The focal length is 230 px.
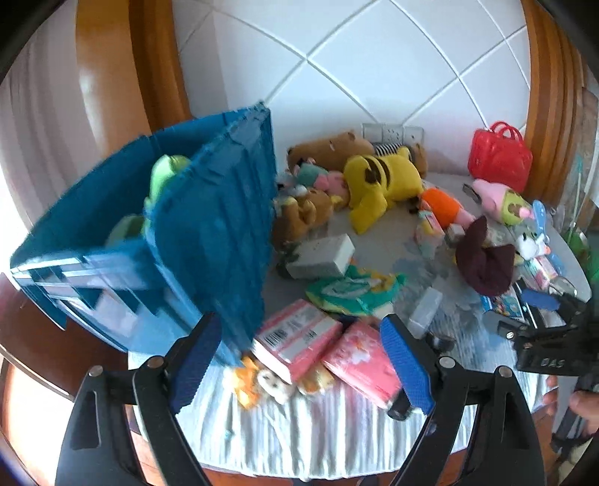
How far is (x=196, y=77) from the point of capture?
0.579 m

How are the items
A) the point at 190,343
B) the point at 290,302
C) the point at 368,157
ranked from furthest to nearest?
the point at 368,157 → the point at 290,302 → the point at 190,343

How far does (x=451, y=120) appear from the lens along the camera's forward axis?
2.147 ft

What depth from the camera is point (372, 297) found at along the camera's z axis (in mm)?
284

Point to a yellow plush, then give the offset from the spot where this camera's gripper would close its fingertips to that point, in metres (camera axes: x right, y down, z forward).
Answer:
(378, 183), offset (0.191, -0.199, 0.376)

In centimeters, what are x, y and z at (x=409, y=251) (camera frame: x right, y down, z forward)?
(25.6, -0.2, 48.8)

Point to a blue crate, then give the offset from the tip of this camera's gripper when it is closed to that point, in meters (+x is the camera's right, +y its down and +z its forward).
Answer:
(210, 232), offset (-0.068, -0.051, 0.039)

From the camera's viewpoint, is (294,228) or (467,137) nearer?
(294,228)

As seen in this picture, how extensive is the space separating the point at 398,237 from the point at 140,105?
88.0cm

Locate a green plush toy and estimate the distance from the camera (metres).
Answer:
[165, 172], 0.268 metres

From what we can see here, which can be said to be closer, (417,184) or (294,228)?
(294,228)

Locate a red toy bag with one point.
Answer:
(500,157)

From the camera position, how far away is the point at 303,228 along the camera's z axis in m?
0.476

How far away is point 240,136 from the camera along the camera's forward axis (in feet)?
0.892

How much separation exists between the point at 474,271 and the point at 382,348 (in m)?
0.284

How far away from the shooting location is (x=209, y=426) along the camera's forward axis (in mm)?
259

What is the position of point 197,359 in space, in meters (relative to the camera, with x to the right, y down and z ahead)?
(-0.042, 0.044, 0.081)

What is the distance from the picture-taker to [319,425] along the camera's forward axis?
25.8 centimetres

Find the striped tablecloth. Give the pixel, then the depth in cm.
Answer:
(318,430), 25.2 cm

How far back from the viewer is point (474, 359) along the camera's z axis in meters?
0.282

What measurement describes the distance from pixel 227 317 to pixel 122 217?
1.526 feet

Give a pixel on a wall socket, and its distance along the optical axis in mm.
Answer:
(389,133), 729 mm

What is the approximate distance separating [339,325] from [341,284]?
78 millimetres
